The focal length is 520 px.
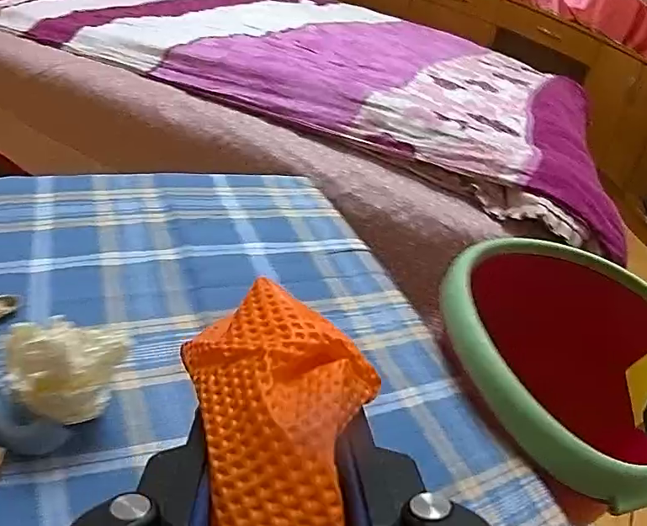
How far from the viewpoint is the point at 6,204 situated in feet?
1.12

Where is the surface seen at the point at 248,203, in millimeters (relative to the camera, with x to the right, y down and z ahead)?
(-63, -50, 430)

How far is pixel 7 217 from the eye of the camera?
1.079 ft

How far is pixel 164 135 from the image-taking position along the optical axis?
856 mm

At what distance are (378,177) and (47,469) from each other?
667 millimetres

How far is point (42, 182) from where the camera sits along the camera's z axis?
0.38 m

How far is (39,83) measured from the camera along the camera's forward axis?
948 millimetres

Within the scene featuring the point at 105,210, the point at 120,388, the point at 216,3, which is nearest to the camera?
the point at 120,388

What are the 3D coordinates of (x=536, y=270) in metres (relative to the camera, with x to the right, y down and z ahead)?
(0.196, 0.006, 0.448)

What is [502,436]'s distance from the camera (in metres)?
0.28

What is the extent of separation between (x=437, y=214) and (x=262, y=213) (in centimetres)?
39.3

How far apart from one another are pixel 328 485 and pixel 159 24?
1.28 metres

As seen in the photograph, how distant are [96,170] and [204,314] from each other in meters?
0.80

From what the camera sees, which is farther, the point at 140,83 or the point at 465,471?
the point at 140,83

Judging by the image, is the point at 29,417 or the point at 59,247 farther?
the point at 59,247

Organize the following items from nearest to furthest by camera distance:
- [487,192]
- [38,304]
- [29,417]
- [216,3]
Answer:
[29,417], [38,304], [487,192], [216,3]

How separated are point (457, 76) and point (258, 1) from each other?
851mm

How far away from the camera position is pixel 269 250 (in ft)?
1.25

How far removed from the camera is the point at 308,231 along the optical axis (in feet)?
1.37

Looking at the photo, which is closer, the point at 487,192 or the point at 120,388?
the point at 120,388

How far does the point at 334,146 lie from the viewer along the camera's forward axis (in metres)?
0.83

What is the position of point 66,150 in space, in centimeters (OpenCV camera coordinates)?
(-54.6, -24.5, 99.0)

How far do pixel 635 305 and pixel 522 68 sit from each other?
173.9 cm
